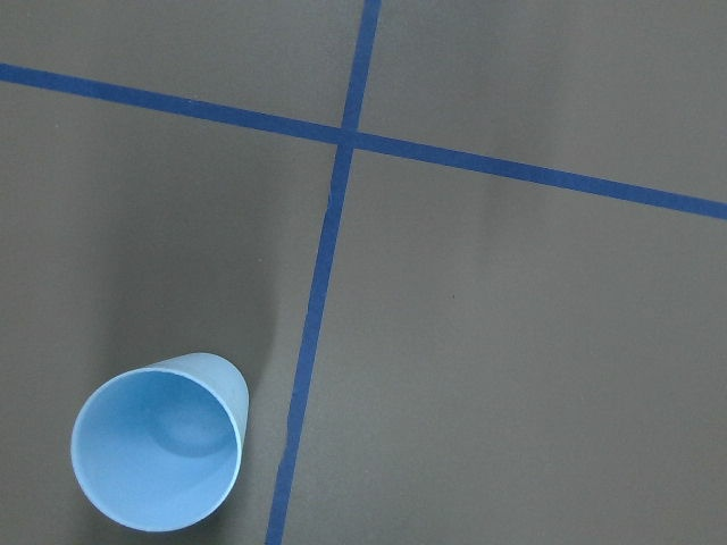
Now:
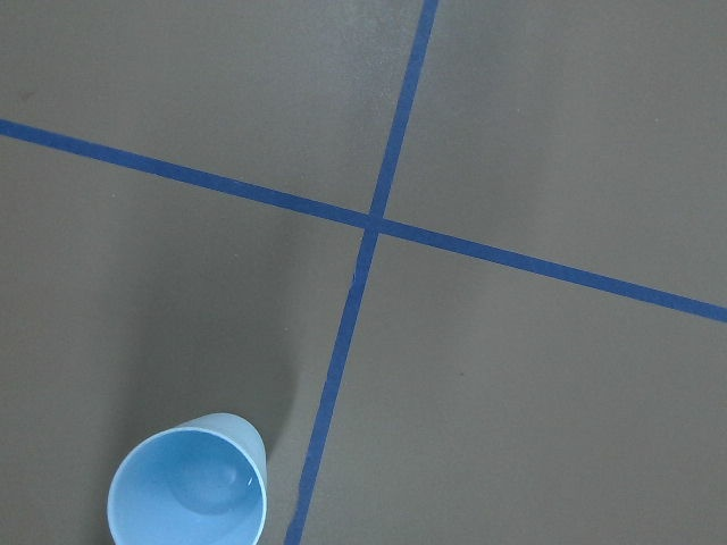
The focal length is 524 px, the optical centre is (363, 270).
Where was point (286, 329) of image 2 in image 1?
[260, 261]
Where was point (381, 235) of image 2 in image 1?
[356, 150]
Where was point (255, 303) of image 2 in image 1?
[223, 234]
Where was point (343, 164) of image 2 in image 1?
[308, 72]
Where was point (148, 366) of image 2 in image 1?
[115, 308]
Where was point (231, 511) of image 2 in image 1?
[215, 452]
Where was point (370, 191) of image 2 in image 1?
[341, 101]
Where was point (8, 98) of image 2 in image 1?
out of view
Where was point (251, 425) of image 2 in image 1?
[230, 363]
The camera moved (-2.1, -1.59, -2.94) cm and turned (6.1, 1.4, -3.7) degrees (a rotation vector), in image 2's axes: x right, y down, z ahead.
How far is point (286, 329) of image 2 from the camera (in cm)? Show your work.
In image 1: (260, 261)
Lens distortion: small
Corrected for the turn = (260, 261) rotated by (-6.1, -1.4, 3.7) degrees = (245, 310)
Disparity in x = 245 − 286 = -41 px
Pixels from centre = 245 − 363 = -118 px
Depth = (focal length × move right − pixels from centre × move ahead) / disparity = (524 × (-2.1) − (-118) × (-2.94)) / (-41) = (-1100.4 − 346.92) / (-41) = -1447.32 / (-41) = 35.3 cm
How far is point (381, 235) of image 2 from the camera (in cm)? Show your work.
In image 1: (356, 150)
Lens distortion: small
Corrected for the turn = (356, 150) rotated by (-6.1, -1.4, 3.7) degrees = (349, 207)
Disparity in x = 349 − 381 = -32 px
Pixels from centre = 349 − 363 = -14 px
Depth = (focal length × move right − pixels from centre × move ahead) / disparity = (524 × (-2.1) − (-14) × (-2.94)) / (-32) = (-1100.4 − 41.16) / (-32) = -1141.56 / (-32) = 35.7 cm
